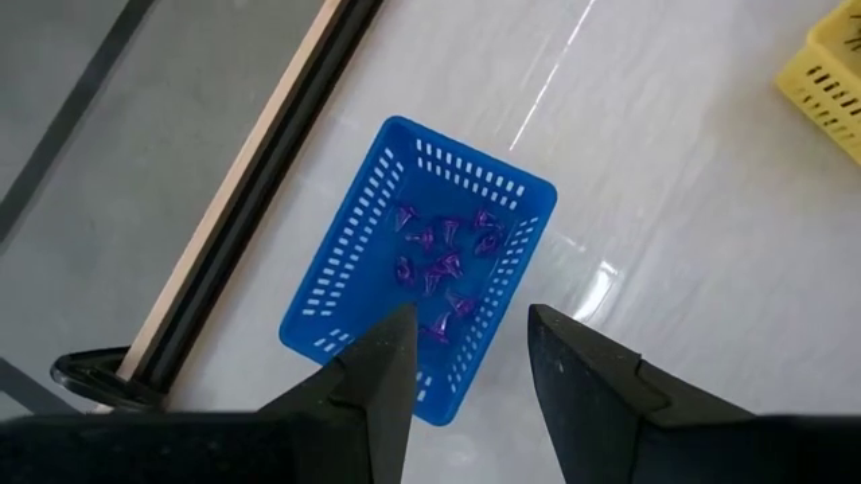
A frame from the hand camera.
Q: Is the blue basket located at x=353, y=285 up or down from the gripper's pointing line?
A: down
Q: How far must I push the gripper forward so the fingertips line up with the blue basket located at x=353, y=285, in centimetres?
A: 18.1
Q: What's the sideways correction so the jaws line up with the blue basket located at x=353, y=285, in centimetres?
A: 6.8 left
